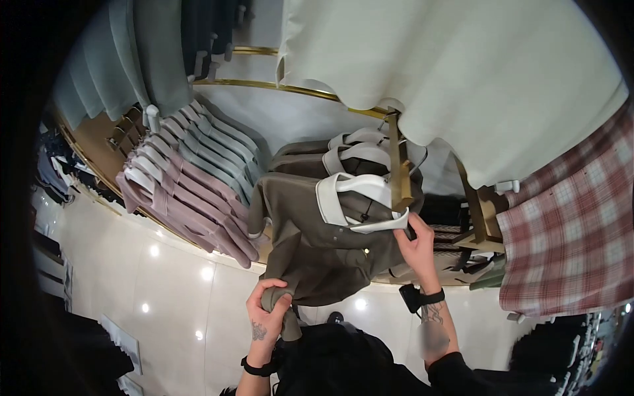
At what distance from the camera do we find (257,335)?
0.275 m

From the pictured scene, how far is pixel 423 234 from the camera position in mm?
365

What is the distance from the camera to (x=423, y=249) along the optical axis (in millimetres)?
365

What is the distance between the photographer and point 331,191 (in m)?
0.360

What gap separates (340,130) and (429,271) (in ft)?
1.449

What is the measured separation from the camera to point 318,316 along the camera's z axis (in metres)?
1.301

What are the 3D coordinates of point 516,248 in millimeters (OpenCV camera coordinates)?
(359, 87, 287)

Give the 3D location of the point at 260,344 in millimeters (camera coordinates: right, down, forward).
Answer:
(-137, 242, 269)

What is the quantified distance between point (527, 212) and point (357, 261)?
46.6 centimetres

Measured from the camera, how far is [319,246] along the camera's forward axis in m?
0.597

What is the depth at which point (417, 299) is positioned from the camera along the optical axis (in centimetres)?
39.4

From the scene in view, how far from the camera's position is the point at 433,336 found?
331 millimetres

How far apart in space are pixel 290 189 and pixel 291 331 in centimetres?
26.9

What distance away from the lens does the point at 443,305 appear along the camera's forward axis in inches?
13.73

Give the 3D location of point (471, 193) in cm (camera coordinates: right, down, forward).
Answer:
(31.2, -2.8, 40.9)
